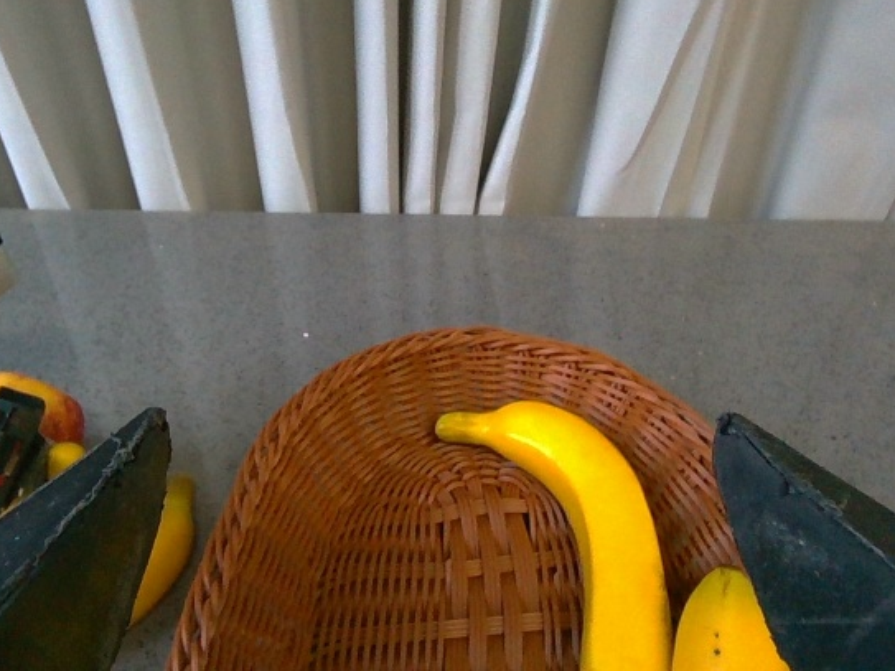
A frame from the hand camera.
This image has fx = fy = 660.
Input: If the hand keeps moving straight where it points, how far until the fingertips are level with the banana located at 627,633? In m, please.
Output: 0.076 metres.
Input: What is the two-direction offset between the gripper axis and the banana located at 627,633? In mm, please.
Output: 85 millimetres to the right; 176 millimetres down.
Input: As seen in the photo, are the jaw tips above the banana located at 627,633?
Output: Yes.
